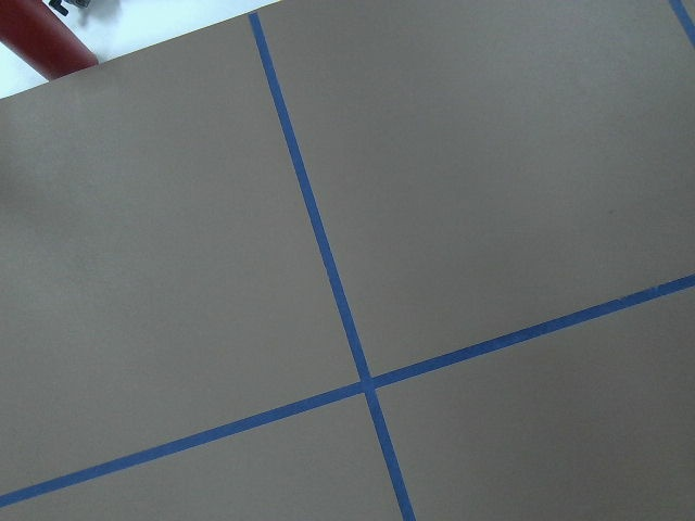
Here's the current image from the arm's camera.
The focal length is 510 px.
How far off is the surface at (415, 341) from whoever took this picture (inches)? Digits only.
17.9
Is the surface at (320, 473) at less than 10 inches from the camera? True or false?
False.
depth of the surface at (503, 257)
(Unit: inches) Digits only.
18.1
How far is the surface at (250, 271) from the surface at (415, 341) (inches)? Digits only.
6.6
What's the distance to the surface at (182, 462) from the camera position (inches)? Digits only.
17.8
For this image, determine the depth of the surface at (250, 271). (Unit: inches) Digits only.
18.8
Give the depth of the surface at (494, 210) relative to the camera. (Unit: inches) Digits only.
18.5
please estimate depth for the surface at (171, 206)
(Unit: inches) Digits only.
19.6
